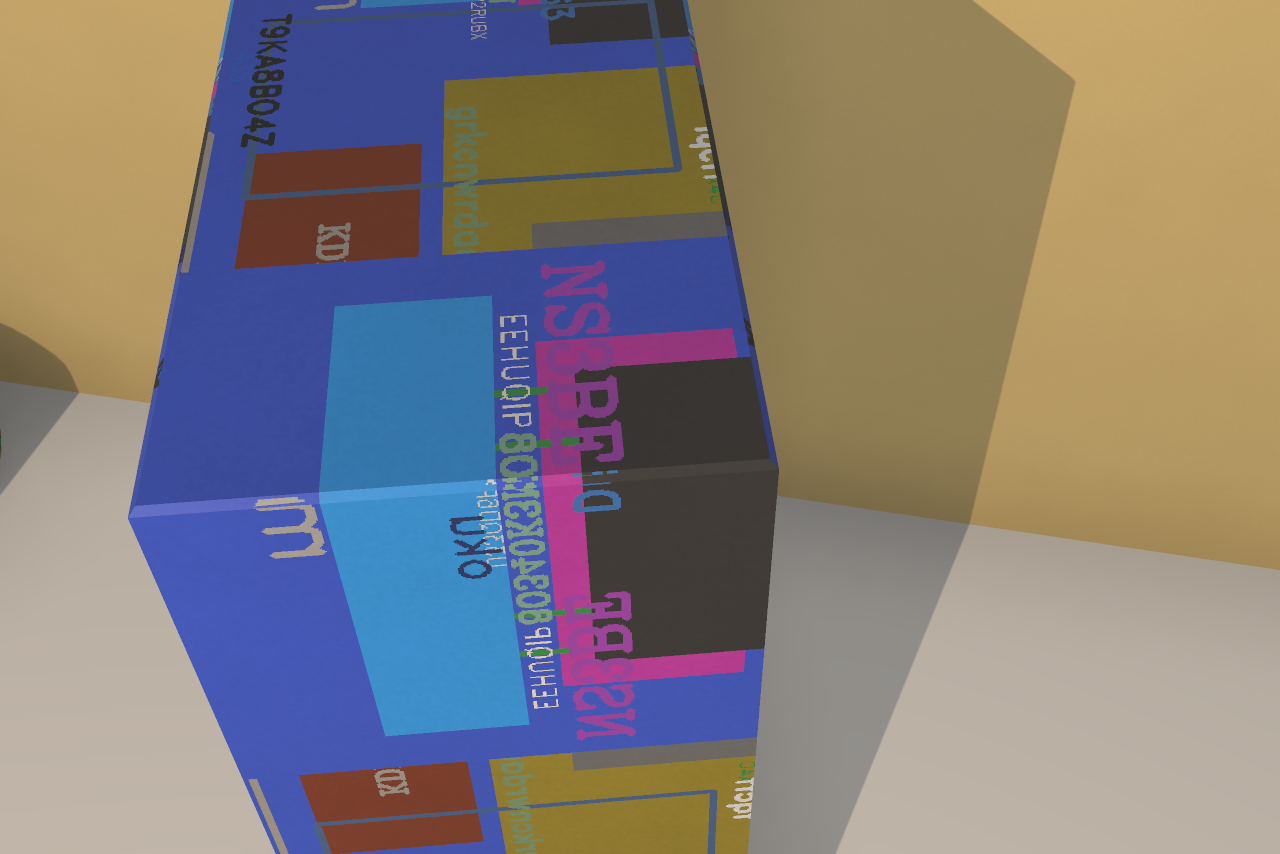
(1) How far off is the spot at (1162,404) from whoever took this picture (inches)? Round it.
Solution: Maybe 14 inches.
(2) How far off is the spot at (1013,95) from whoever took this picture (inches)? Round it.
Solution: Maybe 12 inches.
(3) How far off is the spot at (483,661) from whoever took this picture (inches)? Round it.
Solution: Maybe 6 inches.
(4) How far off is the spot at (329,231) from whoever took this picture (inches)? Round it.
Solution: Maybe 7 inches.
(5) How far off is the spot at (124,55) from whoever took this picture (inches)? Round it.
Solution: Maybe 13 inches.
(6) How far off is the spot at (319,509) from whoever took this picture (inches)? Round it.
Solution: Maybe 6 inches.
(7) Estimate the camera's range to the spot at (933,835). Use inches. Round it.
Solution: Depth: 13 inches.
